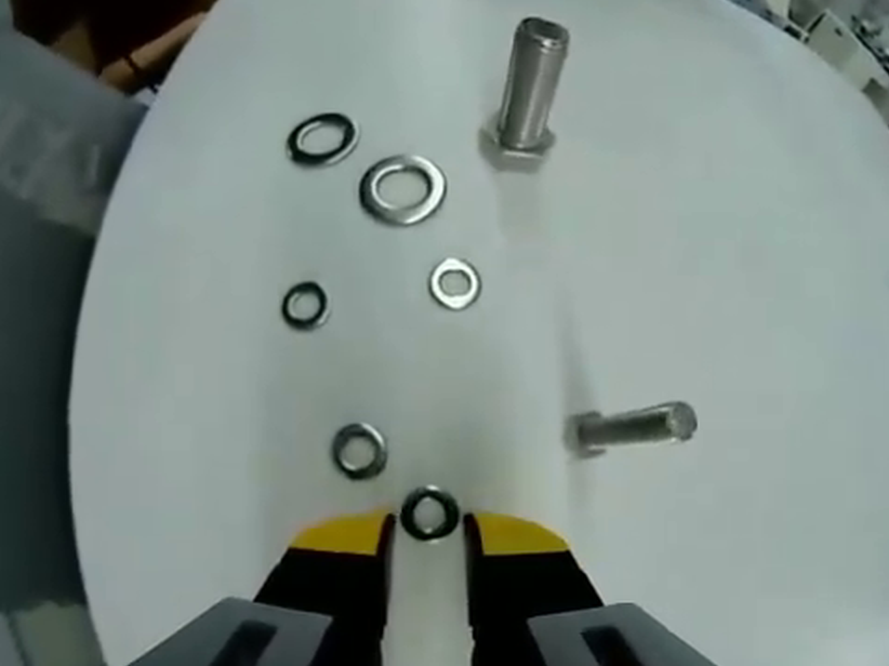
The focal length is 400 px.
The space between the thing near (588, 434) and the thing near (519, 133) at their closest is 10.2 centimeters.
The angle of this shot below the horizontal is 73 degrees.
